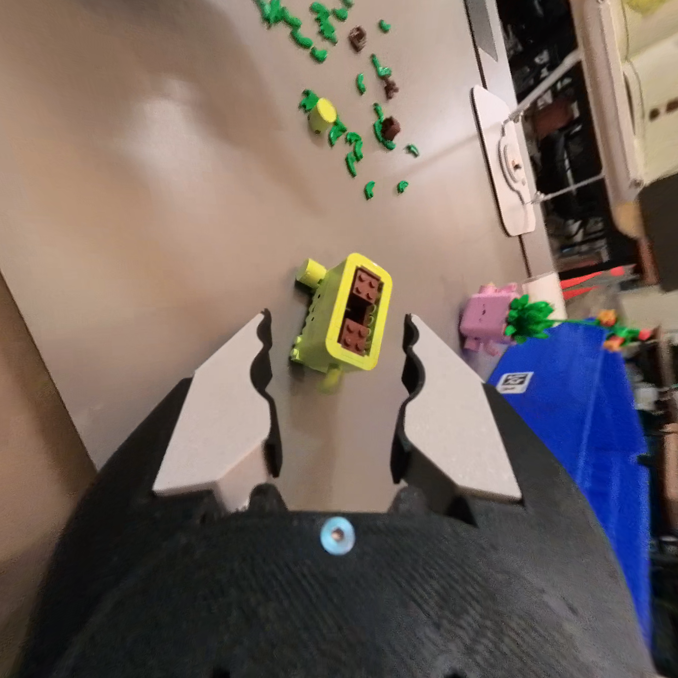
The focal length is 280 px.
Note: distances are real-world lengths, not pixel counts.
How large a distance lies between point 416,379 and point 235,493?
6.4 centimetres

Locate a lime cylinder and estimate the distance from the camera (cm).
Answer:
(323, 114), 20.0 cm

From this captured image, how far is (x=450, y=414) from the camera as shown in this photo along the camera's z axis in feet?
0.256

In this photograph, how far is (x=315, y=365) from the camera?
17.2cm

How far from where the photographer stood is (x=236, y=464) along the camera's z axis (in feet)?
0.213

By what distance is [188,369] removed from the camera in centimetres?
14.0

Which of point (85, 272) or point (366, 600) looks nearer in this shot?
point (366, 600)

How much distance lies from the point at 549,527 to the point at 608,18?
1.616 feet

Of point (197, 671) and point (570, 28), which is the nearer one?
point (197, 671)

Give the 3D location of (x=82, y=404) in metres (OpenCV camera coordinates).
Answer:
(-0.103, 0.027, 0.115)

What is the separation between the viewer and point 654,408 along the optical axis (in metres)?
3.481

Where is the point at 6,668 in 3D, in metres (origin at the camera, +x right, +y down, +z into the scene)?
(-0.113, 0.112, 0.097)

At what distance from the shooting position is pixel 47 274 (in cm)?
11.2

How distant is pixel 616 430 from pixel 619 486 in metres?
0.072

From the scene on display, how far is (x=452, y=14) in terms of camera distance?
1.303ft

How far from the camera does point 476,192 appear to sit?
0.386 m

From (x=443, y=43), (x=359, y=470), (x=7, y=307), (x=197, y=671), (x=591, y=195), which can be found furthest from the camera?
(x=591, y=195)

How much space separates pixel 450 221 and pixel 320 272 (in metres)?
0.228
